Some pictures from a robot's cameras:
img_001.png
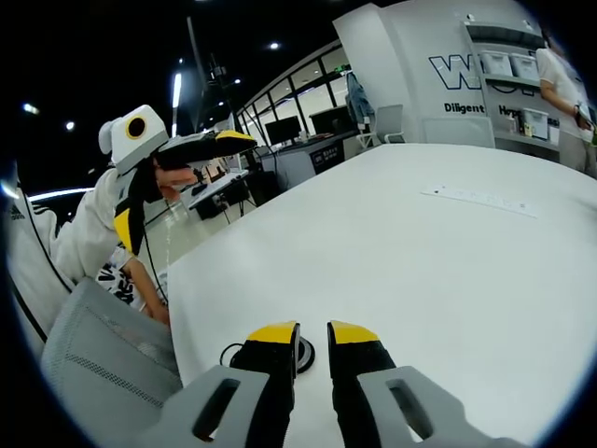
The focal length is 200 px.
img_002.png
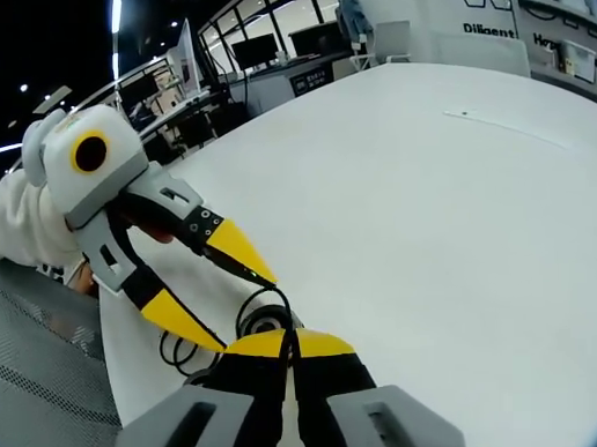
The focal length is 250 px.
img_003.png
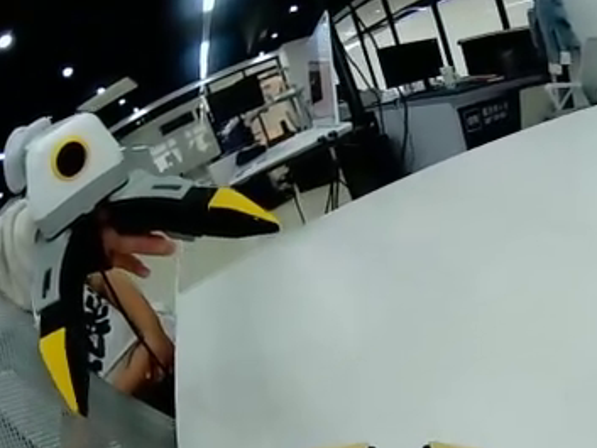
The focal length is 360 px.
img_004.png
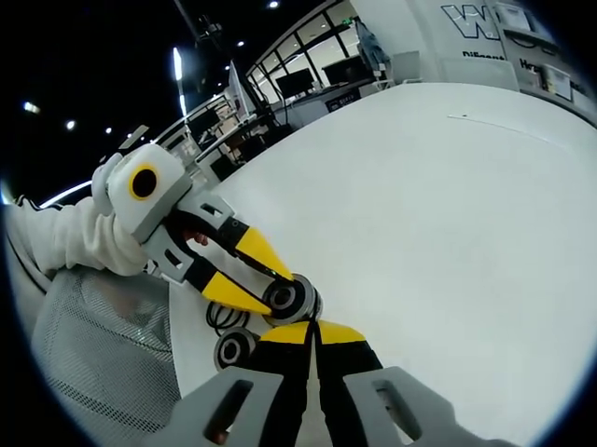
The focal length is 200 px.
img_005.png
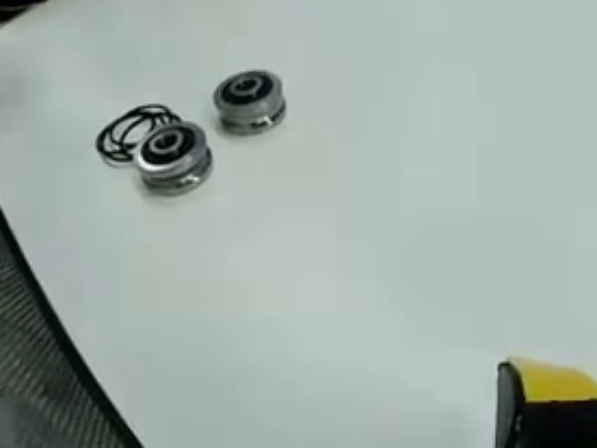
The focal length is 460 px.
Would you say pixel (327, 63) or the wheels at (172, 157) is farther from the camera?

pixel (327, 63)

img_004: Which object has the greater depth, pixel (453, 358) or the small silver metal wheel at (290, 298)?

small silver metal wheel at (290, 298)

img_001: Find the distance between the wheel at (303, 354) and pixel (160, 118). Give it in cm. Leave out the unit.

30.7

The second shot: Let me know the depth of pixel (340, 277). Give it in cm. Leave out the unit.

17.3

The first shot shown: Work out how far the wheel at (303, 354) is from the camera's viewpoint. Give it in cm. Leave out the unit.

16.2

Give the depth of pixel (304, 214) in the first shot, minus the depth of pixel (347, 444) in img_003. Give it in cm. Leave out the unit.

29.7

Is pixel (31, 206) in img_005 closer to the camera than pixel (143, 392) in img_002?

No.

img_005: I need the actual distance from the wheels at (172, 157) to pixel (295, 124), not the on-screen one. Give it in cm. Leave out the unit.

7.5

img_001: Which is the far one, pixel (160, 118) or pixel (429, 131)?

pixel (429, 131)

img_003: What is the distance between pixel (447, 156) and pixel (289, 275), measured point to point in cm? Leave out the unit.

203.3

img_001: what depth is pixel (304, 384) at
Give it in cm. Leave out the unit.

14.8

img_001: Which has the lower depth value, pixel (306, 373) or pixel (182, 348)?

pixel (306, 373)

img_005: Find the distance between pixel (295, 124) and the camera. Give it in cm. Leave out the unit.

26.0

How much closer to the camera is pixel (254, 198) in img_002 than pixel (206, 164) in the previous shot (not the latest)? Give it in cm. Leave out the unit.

333.1

